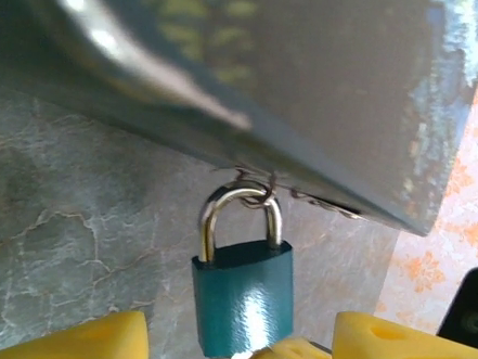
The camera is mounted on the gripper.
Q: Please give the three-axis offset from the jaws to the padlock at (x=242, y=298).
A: 0.1 cm right / 0.3 cm up / 0.7 cm forward
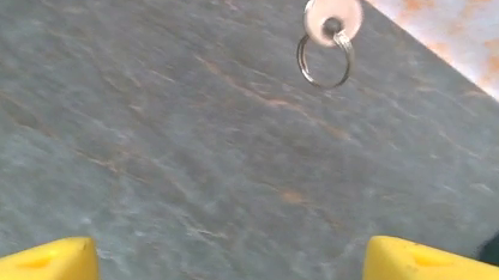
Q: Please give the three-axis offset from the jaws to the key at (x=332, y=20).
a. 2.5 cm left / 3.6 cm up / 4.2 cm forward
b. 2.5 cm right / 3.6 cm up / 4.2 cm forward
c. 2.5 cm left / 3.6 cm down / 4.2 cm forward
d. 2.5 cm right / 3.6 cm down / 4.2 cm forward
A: b
